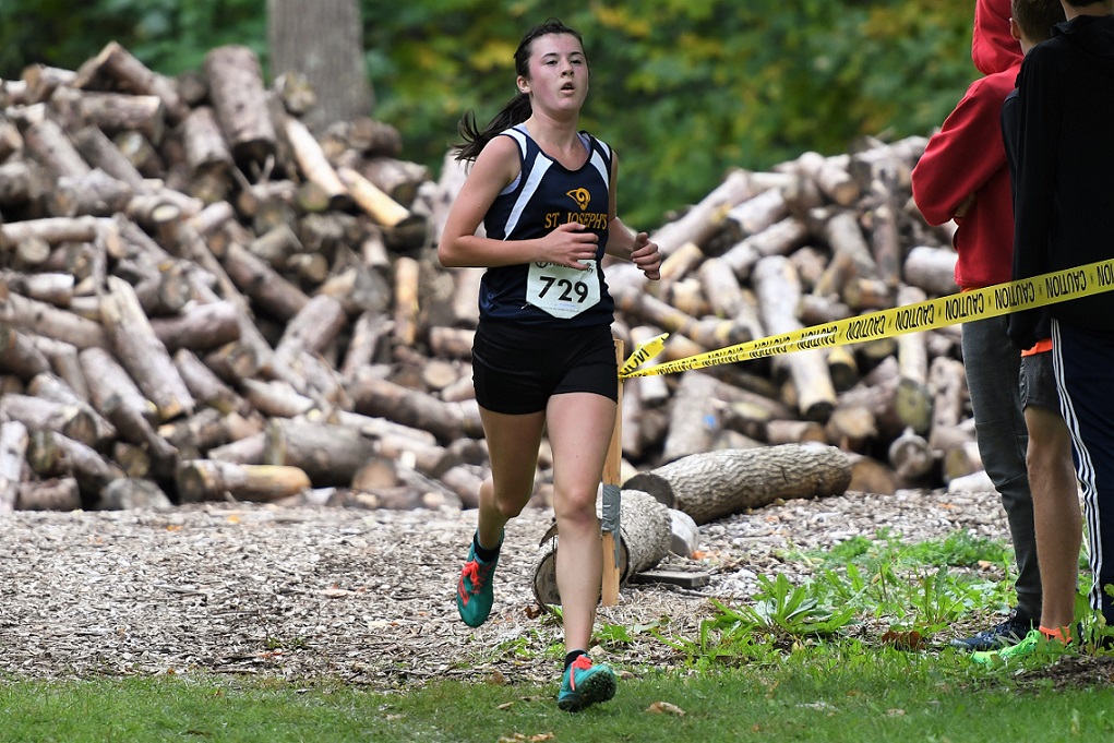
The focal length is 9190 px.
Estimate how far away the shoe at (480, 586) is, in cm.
2155.0
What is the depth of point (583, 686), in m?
20.91
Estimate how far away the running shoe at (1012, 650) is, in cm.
2310.0
